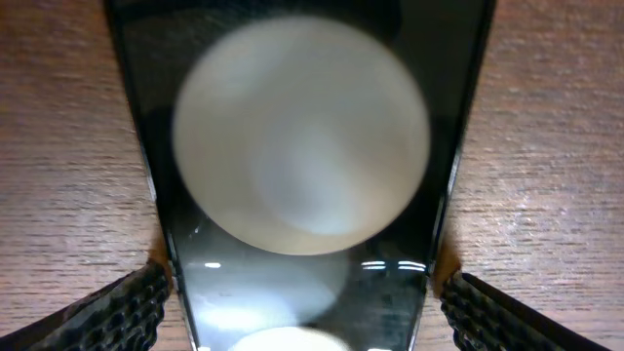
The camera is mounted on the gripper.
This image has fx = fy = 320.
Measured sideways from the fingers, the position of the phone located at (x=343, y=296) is 0.011 metres to the right.
